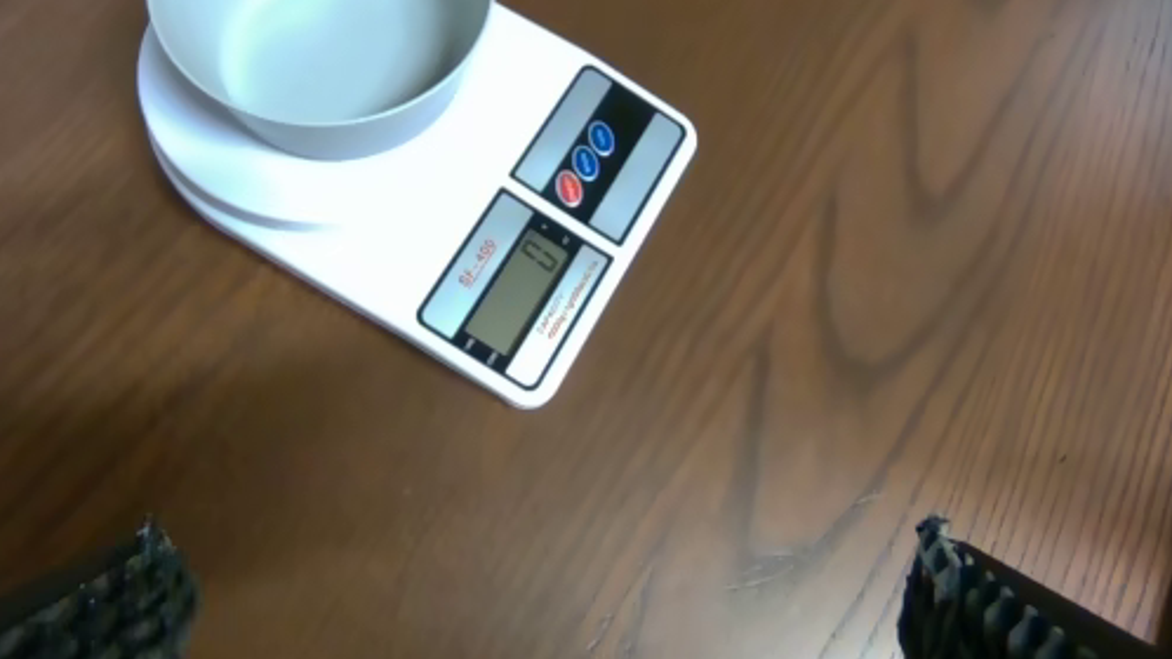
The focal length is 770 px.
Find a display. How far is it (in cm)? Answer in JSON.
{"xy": [530, 271], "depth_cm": 31.3}
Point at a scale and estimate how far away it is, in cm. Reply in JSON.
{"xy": [467, 231], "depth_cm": 31.1}
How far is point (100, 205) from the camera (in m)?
0.32
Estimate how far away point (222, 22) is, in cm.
30.0
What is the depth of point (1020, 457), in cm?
33.0
